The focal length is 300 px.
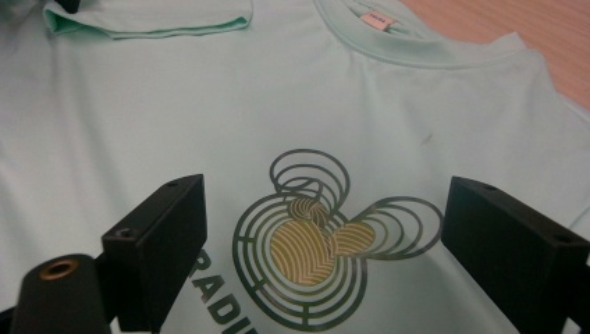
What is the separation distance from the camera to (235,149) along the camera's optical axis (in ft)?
0.433

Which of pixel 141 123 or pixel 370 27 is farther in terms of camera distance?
pixel 370 27

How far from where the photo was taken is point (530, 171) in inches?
4.93

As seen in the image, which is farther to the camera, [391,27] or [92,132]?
[391,27]

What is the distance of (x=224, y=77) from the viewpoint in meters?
0.155

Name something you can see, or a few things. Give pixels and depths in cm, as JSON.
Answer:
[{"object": "small pink neck label", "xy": [379, 21], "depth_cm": 17.5}]

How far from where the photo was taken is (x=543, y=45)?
6.61 inches

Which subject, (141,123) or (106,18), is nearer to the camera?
(141,123)

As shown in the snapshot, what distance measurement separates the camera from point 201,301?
10.0 cm

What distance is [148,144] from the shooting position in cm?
13.4

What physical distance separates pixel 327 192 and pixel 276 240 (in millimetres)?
28

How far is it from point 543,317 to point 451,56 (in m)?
0.140

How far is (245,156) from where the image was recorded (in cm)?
13.0

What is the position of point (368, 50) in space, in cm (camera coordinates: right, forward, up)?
(4.0, 16.4, 6.3)

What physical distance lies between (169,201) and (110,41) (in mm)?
147

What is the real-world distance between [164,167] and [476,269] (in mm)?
116

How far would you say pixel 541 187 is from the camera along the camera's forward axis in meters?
0.121

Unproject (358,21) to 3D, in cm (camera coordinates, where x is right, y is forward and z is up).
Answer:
(3.7, 17.6, 8.5)
